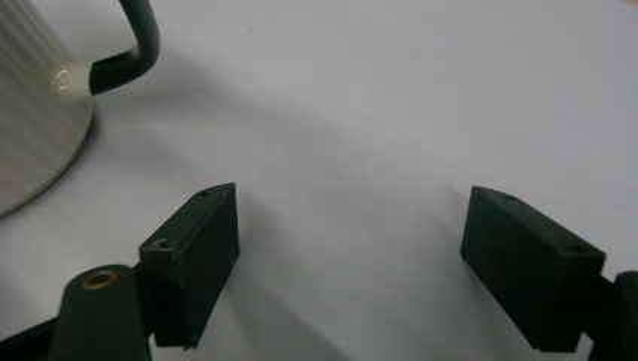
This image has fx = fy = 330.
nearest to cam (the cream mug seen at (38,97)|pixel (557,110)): The cream mug seen at (38,97).
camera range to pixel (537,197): 112 mm.
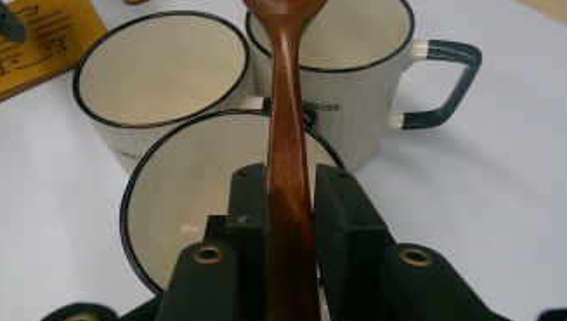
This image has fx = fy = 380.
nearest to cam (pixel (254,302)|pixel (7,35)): Pixel (254,302).
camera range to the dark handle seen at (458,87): 220 mm.
